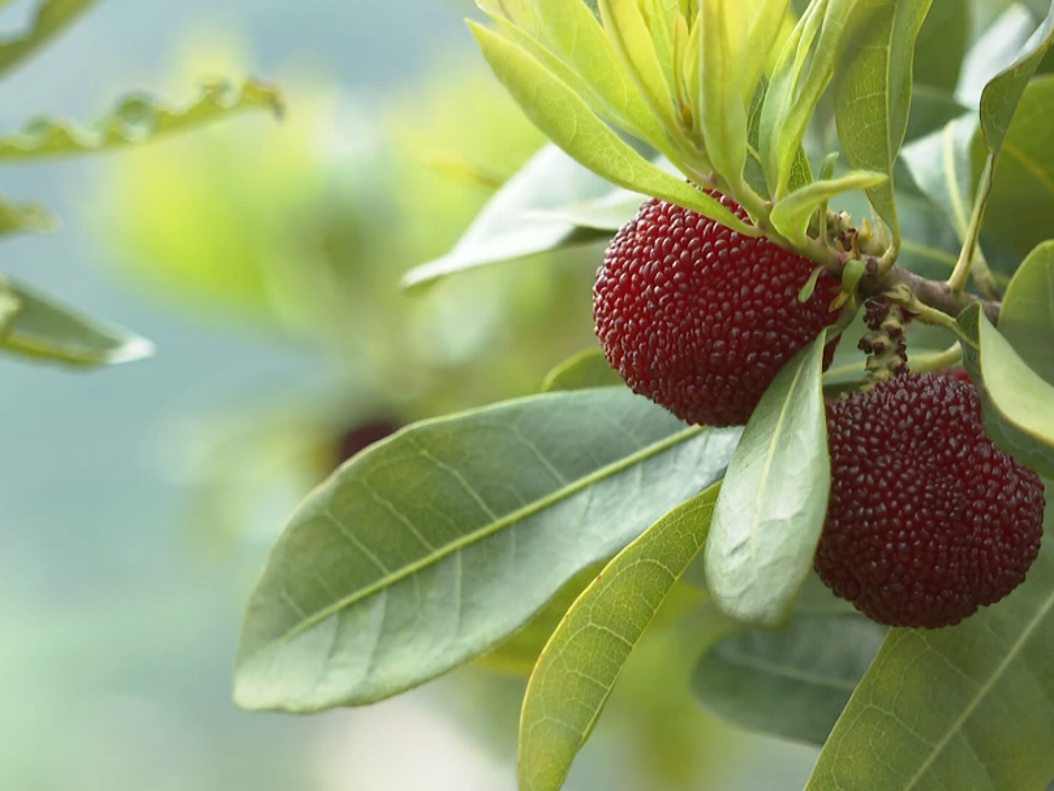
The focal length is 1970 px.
- range to the green leaf at pixel (459, 540): 8 in
- range the dark red fruit at pixel (924, 504) to the green leaf at pixel (459, 540): 2 in
- the dark red fruit at pixel (924, 504) observed depth: 7 in
- depth reading for the spot at (801, 326): 8 in
- the spot at (313, 663) camera distance: 8 in
